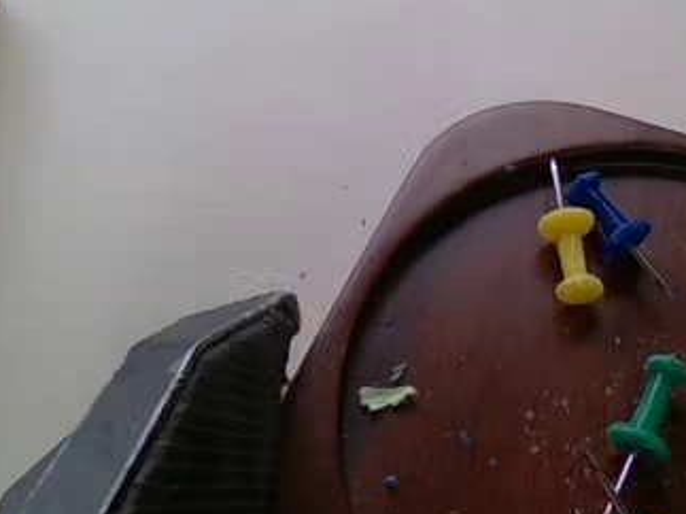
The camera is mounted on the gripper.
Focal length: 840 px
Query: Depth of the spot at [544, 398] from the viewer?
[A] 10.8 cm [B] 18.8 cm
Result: A
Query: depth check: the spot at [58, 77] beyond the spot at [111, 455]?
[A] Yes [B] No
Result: A
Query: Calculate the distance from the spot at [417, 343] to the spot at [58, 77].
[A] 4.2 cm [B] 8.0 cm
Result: B
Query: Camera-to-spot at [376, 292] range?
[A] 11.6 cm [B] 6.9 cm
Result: A
